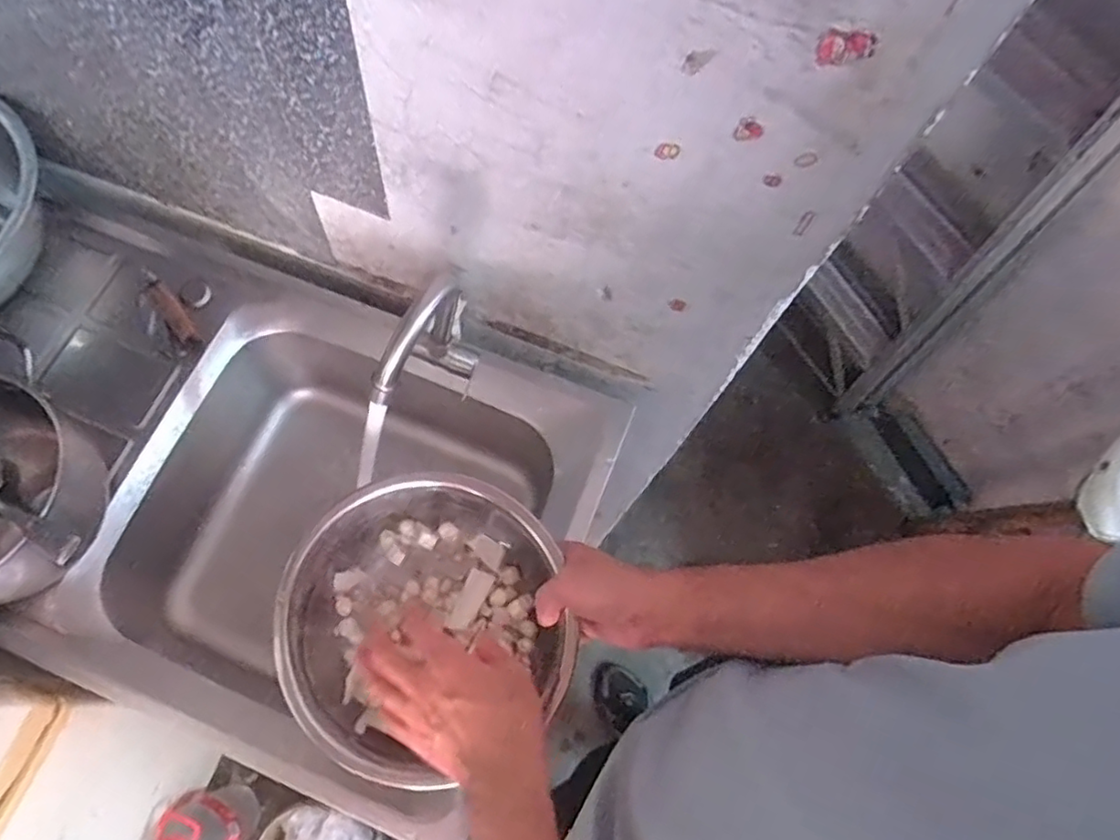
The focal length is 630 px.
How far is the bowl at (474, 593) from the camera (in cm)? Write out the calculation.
Opposite edges: (424, 473), (424, 791)
Real size: about 26.2 cm
Size in pixels = 791 - 473 = 318 px
Distance = focal length * real size / size in pixels = 630 * 26.2 / 318 = 51.9 cm
